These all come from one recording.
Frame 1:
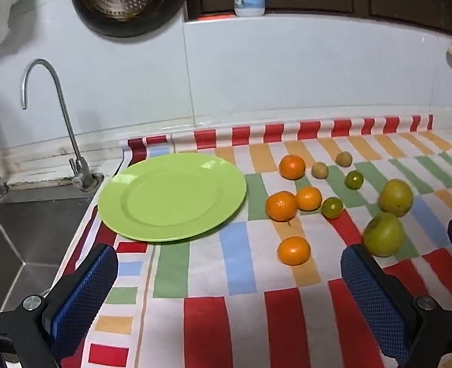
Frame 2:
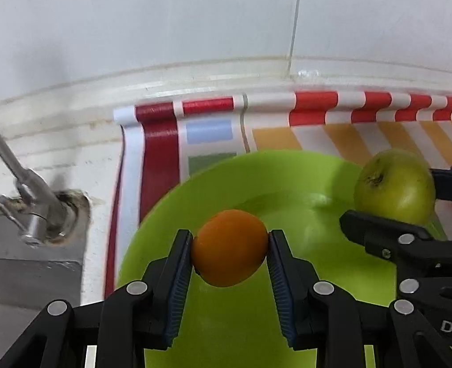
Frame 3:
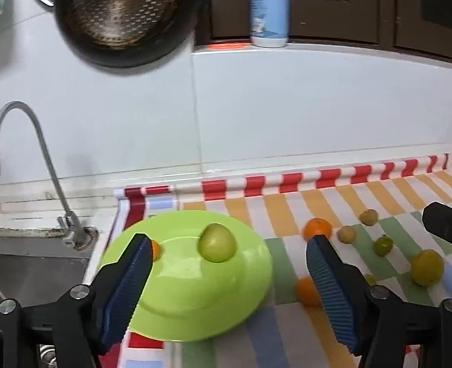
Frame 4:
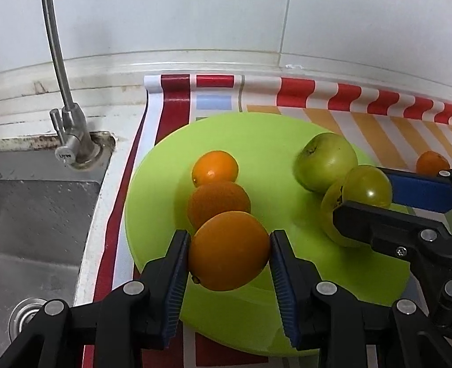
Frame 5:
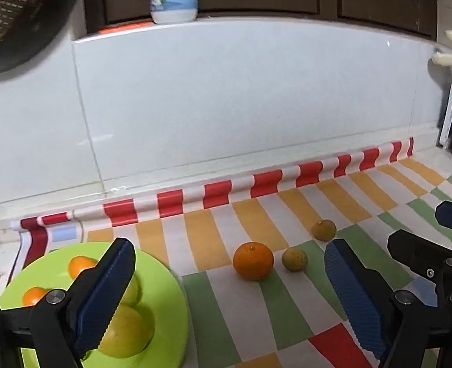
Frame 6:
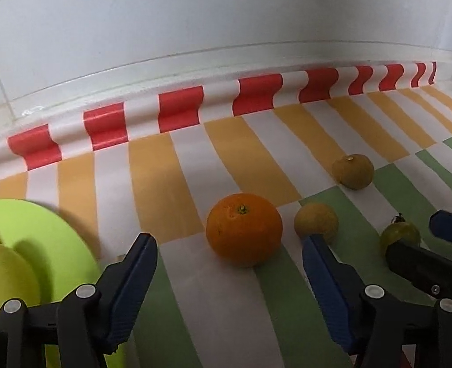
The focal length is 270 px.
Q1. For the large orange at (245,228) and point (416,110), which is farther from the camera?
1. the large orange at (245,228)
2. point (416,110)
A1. 2

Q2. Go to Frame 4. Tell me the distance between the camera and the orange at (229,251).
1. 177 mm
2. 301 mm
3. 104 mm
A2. 3

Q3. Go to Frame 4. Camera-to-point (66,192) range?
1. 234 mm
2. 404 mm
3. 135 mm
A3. 1

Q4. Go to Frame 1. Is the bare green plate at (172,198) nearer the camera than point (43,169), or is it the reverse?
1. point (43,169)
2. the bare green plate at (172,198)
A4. 2

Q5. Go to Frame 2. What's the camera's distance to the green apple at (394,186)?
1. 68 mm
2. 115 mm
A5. 2

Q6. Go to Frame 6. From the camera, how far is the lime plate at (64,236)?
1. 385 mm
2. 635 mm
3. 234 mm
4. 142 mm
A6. 4

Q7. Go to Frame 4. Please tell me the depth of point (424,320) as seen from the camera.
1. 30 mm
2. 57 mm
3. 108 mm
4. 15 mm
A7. 2

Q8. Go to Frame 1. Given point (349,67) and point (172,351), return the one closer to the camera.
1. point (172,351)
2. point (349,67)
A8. 1

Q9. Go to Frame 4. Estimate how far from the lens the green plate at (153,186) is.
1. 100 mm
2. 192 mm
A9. 2

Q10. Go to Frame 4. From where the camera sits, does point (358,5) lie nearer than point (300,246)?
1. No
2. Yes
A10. 1

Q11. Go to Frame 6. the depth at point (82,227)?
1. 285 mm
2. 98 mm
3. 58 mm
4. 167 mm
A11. 4

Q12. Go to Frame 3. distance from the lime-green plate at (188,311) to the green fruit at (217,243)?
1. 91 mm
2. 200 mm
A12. 1

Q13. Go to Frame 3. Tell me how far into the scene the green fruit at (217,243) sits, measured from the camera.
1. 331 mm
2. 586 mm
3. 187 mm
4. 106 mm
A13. 1

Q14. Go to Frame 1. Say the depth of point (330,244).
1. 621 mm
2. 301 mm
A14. 2

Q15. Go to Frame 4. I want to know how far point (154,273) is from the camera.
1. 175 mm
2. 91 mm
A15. 2

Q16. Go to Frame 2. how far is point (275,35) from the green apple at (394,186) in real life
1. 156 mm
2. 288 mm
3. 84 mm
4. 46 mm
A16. 1

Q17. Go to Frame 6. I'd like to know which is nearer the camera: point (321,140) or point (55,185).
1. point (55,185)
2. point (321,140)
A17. 1

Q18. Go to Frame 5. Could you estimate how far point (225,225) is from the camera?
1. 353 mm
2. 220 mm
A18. 1

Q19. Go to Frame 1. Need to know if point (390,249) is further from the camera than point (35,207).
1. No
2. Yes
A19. 1

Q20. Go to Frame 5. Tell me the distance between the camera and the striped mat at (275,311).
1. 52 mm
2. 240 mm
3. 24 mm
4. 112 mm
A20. 2

